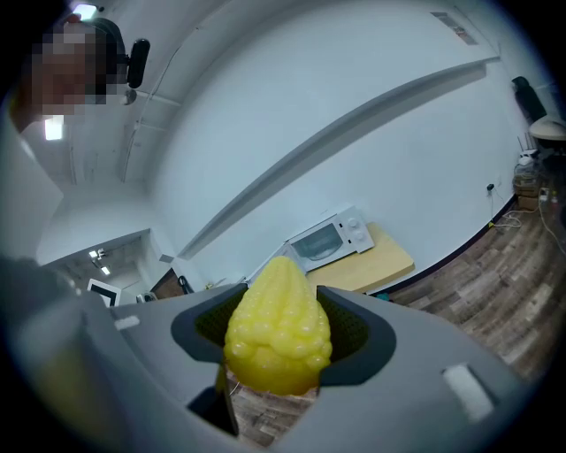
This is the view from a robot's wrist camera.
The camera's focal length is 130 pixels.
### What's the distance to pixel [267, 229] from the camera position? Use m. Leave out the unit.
1.28

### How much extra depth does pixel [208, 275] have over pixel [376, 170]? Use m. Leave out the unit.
1.08

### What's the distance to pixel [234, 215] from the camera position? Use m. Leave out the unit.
1.39

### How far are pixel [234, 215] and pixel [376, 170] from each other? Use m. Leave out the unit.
1.37

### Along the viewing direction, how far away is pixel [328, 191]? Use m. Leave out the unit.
1.00

